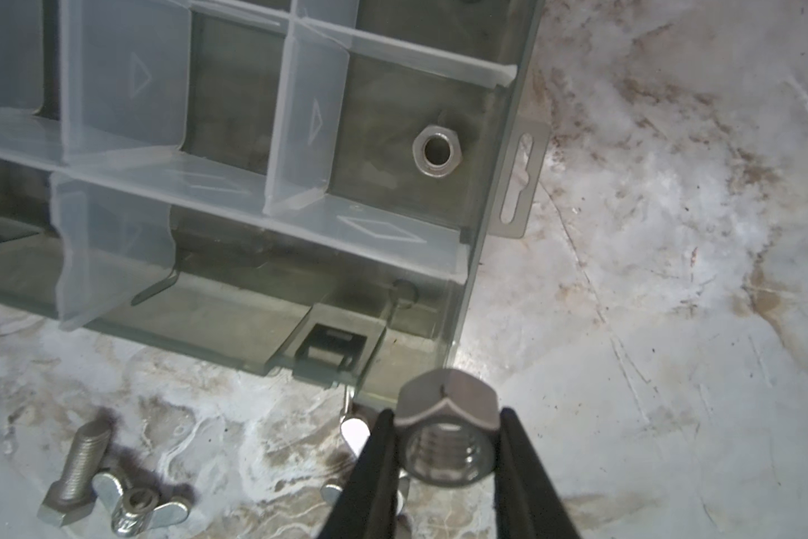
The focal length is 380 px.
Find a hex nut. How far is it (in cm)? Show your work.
Pixel: (435, 148)
Edges: (412, 151), (461, 151)
Span in the image = 461 − 412 = 49 px
Physical span ≈ 2.2 cm
Depth = focal length × physical span ÷ span in the image = 380 × 2.2 ÷ 49 = 17.1 cm
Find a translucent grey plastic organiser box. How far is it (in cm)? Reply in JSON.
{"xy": [122, 243], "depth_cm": 15.8}
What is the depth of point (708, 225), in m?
0.182
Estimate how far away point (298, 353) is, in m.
0.161
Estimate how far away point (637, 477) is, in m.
0.209
